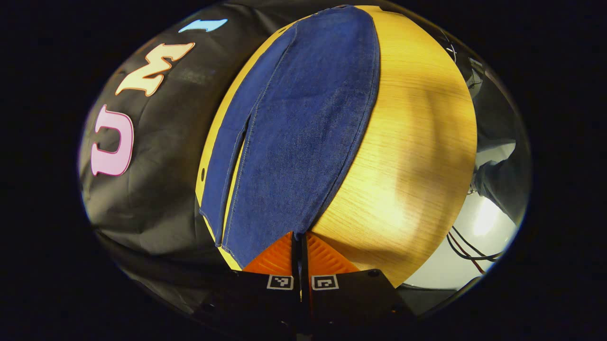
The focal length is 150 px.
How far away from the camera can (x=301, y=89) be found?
0.15 metres

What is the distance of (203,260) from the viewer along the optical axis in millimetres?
495

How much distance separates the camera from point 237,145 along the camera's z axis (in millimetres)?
248

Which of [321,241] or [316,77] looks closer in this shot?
[321,241]

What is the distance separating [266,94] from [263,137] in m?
0.09

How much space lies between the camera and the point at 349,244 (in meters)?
0.10

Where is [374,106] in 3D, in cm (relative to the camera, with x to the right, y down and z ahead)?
(5.6, -5.9, 9.8)

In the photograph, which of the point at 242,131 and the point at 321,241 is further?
the point at 242,131

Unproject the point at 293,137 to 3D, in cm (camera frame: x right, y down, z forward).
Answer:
(-1.0, -4.2, 15.0)

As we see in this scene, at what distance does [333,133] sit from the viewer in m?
0.12

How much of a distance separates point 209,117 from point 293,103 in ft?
1.71

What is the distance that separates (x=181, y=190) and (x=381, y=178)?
2.358ft

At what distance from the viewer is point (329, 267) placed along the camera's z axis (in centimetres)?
7.7

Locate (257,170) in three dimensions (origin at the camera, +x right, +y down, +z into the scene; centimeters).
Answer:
(-5.7, -0.5, 18.5)

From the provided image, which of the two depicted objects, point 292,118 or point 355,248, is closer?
point 355,248

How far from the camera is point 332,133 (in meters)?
0.12

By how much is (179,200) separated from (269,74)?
661 mm

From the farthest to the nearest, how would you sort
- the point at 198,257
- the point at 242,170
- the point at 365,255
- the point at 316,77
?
the point at 198,257 > the point at 242,170 > the point at 316,77 > the point at 365,255

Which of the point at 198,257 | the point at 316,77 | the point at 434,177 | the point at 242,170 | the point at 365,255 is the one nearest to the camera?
the point at 434,177

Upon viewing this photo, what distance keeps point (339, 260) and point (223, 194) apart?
0.26 m

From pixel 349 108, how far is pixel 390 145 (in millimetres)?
50

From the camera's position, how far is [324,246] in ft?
0.34

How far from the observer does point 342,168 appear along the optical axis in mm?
113
